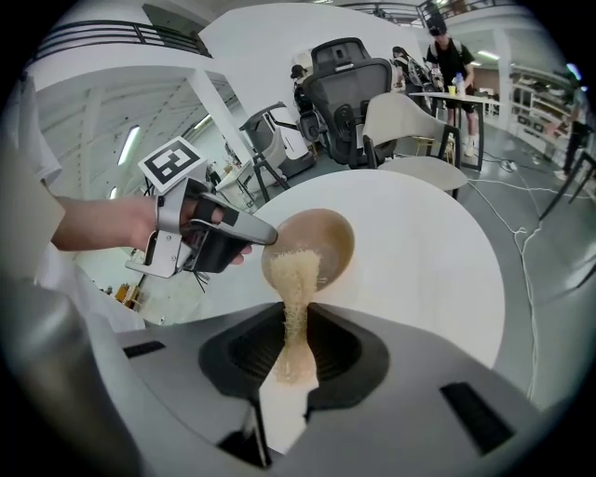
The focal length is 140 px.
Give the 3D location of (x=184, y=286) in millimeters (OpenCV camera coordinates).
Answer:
(-1728, 765, 1707)

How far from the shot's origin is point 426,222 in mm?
160

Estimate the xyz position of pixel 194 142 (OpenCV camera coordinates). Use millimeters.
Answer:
(-3880, -3473, 3878)

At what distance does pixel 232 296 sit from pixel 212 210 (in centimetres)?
16.6

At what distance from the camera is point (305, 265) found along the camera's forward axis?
104 mm

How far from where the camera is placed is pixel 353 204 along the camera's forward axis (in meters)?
0.243

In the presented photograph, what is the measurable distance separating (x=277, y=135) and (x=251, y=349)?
136.3 centimetres

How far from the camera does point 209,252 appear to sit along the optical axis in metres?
0.159

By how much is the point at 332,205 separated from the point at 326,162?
1978 millimetres

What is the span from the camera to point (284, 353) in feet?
0.327

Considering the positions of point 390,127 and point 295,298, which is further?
point 390,127

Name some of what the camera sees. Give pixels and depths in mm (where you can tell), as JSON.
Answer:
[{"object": "bowl", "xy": [329, 241], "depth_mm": 186}, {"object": "person", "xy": [453, 56]}, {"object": "white chair", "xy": [410, 126], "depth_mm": 544}]

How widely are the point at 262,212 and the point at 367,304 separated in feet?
1.010

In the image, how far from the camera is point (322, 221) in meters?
0.184

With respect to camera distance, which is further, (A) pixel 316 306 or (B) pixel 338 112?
(B) pixel 338 112

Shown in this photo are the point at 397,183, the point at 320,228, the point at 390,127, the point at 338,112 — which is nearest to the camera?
the point at 320,228

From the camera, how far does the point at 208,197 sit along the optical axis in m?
0.132

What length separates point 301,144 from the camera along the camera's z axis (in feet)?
6.008
